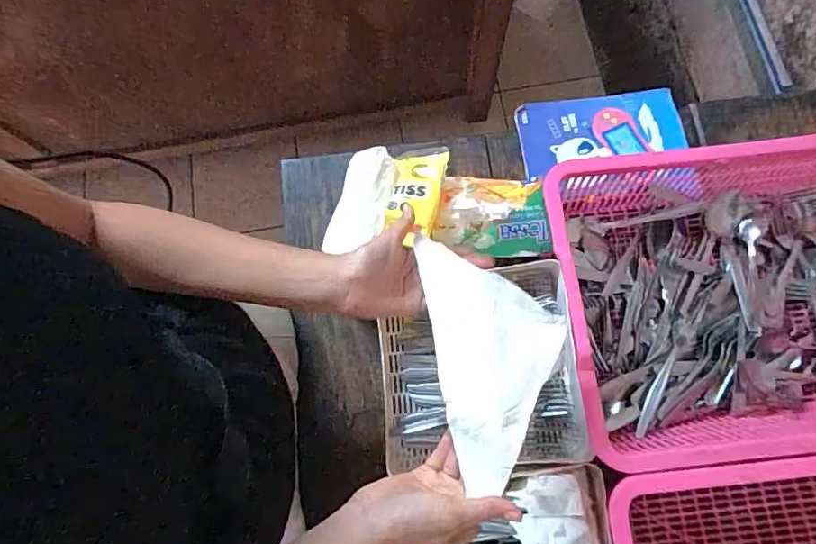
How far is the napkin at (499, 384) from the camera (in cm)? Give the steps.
Opposite edges: (426, 238), (478, 499)
Real size ≈ 21.9 cm
Apparent size = √((478 − 426)² + (499 − 238)²) = 266 px
Focal length ≈ 510 px
Distance = focal length × real size / apparent size = 510 × 21.9 / 266 = 42.0 cm
